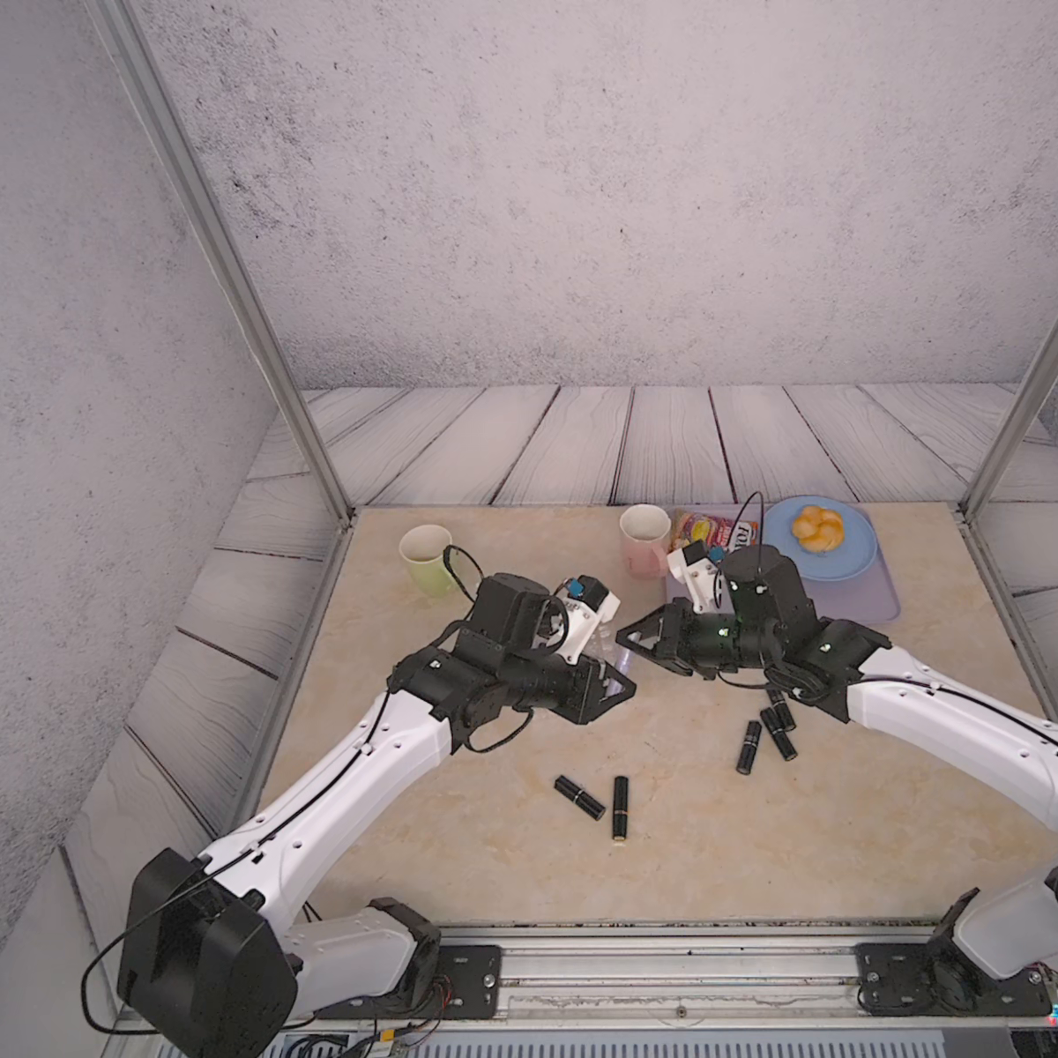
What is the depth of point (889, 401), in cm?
110.1
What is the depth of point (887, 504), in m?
1.255
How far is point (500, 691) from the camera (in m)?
0.595
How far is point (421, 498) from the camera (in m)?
1.262
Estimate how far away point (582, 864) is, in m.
0.835
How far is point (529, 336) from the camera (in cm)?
101.7
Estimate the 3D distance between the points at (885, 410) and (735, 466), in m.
0.264
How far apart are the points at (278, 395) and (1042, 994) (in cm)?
128.3
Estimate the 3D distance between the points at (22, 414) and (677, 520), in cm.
87.0
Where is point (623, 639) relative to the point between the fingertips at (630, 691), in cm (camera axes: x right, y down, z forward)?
-0.8, -6.1, -1.8
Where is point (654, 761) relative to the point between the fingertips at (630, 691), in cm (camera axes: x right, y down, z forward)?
3.5, 12.9, 16.3
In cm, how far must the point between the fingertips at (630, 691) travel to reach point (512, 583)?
21.6
